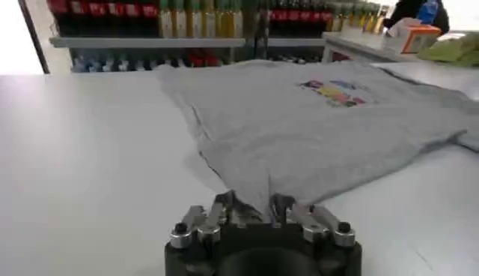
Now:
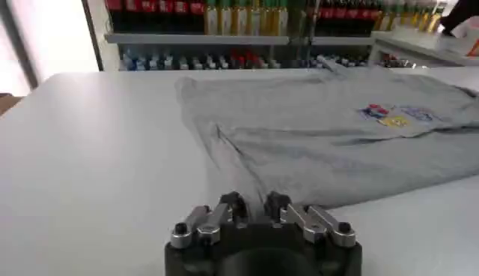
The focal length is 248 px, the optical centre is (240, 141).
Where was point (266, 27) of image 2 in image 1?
[222, 29]
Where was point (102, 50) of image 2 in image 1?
[48, 55]
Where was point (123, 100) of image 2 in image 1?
[42, 100]
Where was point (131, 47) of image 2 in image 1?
[83, 52]
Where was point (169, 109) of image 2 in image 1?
[91, 108]
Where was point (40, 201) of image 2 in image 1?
out of view
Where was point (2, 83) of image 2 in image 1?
out of view
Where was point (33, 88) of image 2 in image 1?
out of view
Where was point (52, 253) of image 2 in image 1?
out of view
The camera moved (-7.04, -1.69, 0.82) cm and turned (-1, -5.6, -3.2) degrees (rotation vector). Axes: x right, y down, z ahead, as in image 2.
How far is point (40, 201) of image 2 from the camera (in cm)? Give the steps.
In image 1: out of view, so can't triangulate
Depth by eye ≈ 20.4 cm
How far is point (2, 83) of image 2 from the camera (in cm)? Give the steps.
In image 1: out of view, so can't triangulate
Depth by eye ≈ 169.3 cm
